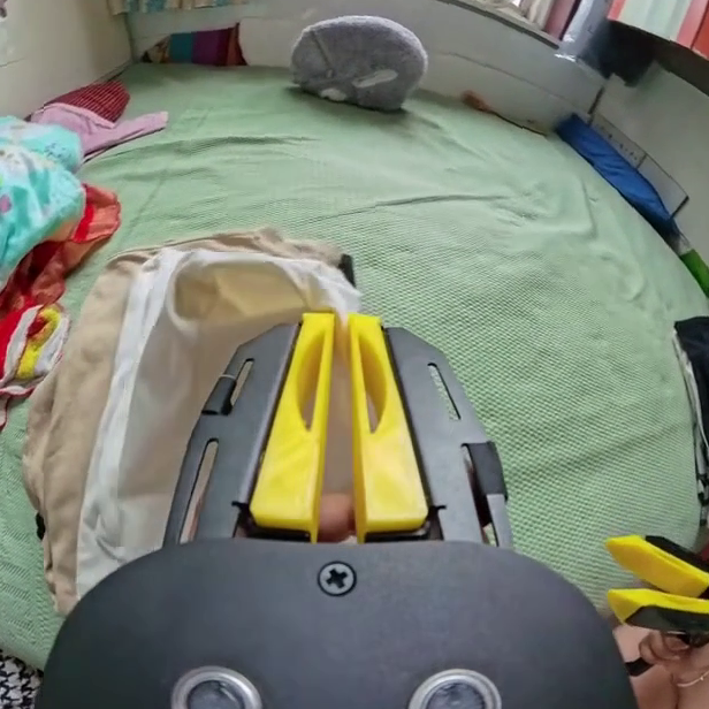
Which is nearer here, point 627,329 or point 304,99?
point 627,329

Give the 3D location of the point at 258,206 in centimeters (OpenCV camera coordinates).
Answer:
(-18.2, -27.8, 55.5)

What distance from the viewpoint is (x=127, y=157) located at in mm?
587

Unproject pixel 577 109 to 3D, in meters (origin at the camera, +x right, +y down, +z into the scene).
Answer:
(1.359, -1.426, 1.309)

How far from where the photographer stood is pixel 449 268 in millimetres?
553

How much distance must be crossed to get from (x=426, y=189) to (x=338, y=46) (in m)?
0.676

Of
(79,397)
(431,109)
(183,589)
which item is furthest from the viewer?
(431,109)

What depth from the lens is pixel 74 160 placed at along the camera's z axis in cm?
42.4

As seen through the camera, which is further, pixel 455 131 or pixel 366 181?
pixel 455 131

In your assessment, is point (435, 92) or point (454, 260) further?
point (435, 92)

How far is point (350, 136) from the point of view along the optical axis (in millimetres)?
802

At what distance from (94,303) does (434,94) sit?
1.729 m

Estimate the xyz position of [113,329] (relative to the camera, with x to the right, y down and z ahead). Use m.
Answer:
(-0.228, -0.020, 0.254)

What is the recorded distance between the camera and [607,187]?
110.7 cm

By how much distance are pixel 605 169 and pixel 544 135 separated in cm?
38.5

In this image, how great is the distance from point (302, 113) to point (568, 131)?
1.565 metres

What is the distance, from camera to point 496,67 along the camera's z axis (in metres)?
1.164

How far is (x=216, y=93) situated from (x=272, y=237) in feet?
3.282

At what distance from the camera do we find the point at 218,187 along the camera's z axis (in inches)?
22.74

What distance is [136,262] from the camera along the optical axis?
29.9cm

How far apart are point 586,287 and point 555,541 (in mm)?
552

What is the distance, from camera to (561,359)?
0.501m

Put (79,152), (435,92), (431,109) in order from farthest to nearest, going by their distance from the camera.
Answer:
1. (435,92)
2. (431,109)
3. (79,152)
